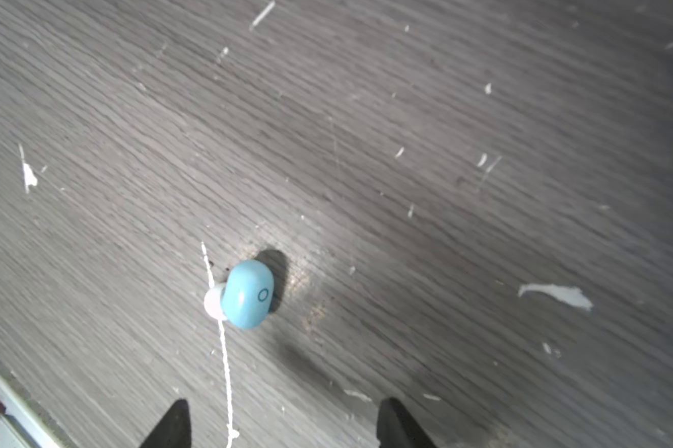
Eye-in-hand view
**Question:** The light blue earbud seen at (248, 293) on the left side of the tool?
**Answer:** yes

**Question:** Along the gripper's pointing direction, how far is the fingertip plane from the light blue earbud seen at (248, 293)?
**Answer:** In the gripper's forward direction, the gap from the tips to the light blue earbud seen at (248, 293) measures 1.0 in.

